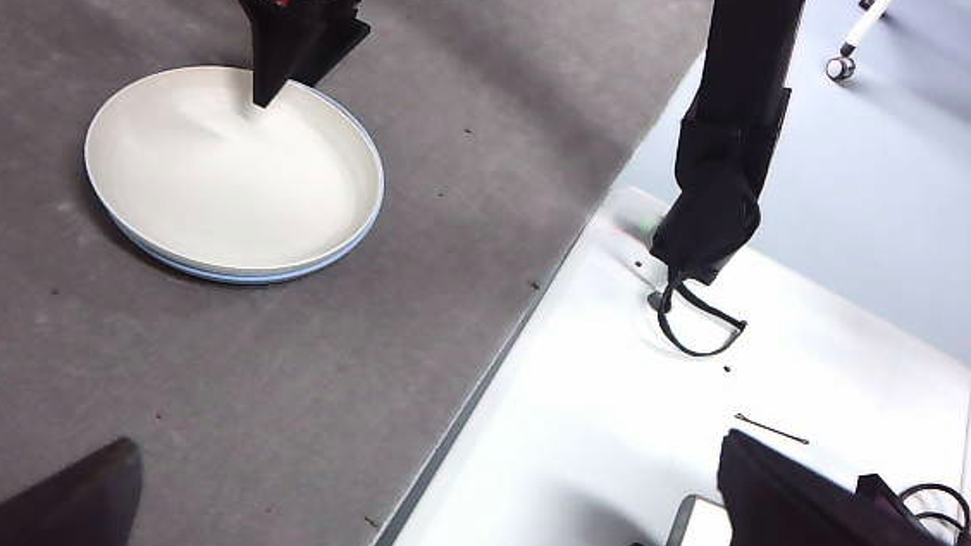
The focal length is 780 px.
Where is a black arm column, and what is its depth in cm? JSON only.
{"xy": [739, 80], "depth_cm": 50.3}
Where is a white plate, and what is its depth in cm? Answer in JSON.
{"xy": [222, 183], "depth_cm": 57.1}
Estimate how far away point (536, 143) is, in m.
0.683
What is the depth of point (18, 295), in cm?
48.9
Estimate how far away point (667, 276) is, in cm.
61.8
